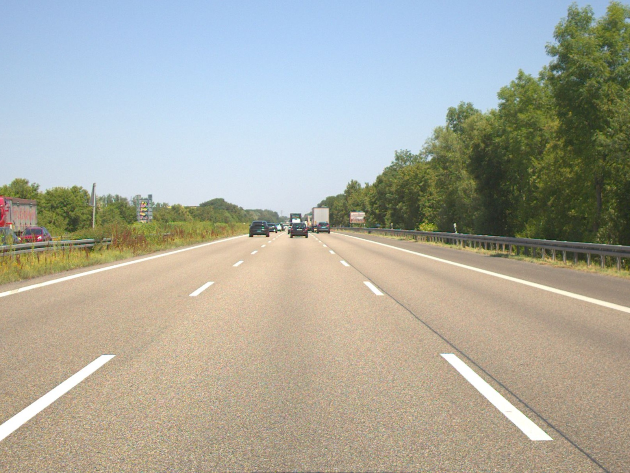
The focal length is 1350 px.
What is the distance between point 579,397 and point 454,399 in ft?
3.62

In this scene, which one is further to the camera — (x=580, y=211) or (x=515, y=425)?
(x=580, y=211)

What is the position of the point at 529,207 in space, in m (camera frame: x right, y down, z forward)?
(12.38, -1.65, 77.83)

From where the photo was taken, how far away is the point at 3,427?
32.5ft

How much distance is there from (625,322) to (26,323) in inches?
344

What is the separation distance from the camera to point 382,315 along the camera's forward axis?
21278mm

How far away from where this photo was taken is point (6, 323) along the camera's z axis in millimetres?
19708

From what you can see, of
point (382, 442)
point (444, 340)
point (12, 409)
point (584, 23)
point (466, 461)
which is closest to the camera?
point (466, 461)

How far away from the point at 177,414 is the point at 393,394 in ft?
6.94

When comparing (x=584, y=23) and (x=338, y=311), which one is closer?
(x=338, y=311)

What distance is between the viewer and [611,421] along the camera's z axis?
1028 centimetres

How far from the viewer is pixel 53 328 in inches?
745

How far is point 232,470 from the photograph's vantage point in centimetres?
808

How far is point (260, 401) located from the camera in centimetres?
1123

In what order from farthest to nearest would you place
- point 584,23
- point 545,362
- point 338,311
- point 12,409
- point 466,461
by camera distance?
point 584,23 > point 338,311 > point 545,362 > point 12,409 > point 466,461

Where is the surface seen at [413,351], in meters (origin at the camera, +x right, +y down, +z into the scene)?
(1.14, 1.31, 15.53)

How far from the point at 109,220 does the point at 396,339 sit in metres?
43.8

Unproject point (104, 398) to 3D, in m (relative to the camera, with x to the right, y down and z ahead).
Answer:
(-1.78, 1.35, 11.38)

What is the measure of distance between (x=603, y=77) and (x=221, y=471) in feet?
149

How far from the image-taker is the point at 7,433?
31.2 ft

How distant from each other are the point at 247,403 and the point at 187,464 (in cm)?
268

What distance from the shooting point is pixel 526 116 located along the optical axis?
71.2 meters

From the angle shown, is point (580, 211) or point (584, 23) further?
point (580, 211)
